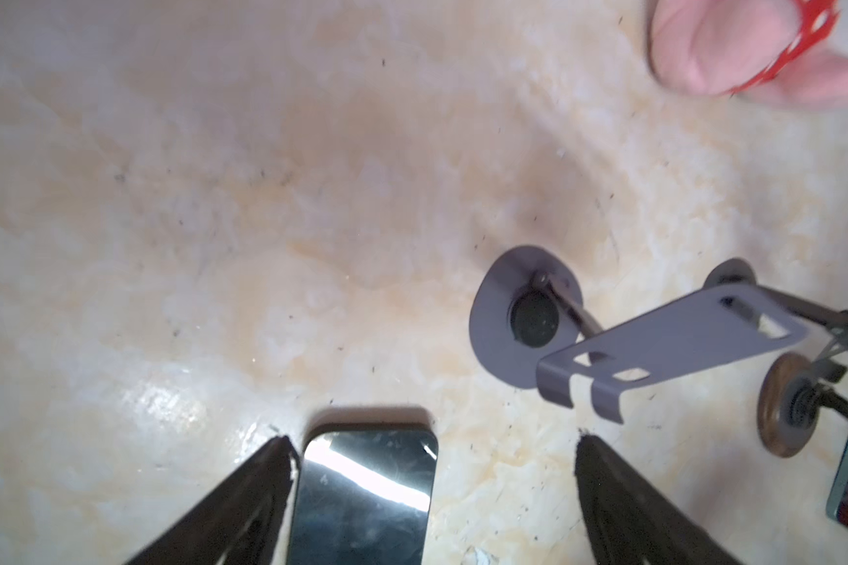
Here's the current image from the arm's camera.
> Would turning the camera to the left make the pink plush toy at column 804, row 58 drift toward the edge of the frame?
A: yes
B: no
A: yes
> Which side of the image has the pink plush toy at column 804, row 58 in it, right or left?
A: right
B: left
A: right
